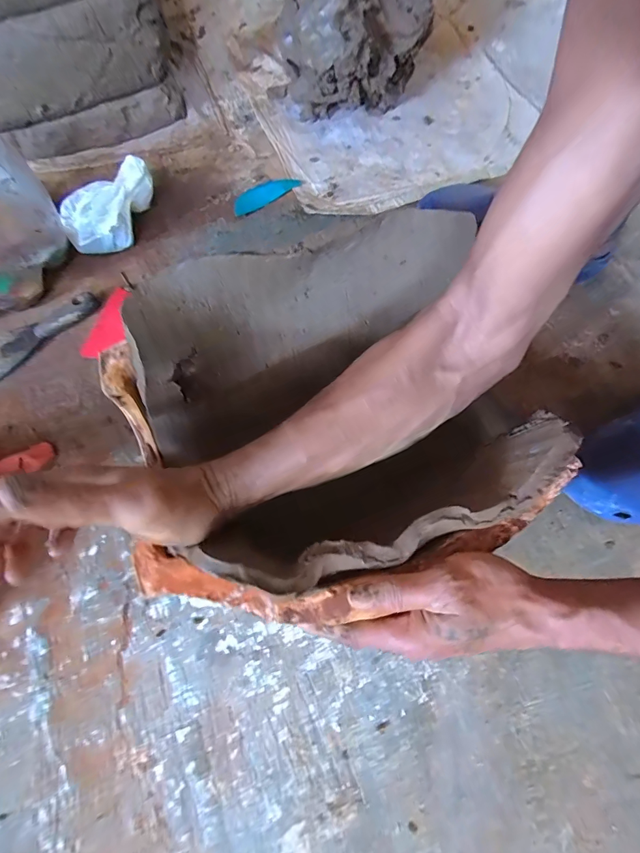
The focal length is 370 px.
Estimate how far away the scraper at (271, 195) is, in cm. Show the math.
Opposite edges: (234, 214), (300, 181)
Actual size: about 11.6 cm
Size in the image = sqrt((300 - 234)^2 + (214 - 181)^2) = 74 px
Distance from the camera = focal length * actual size / size in the image = 370 * 11.6 / 74 = 58.0 cm
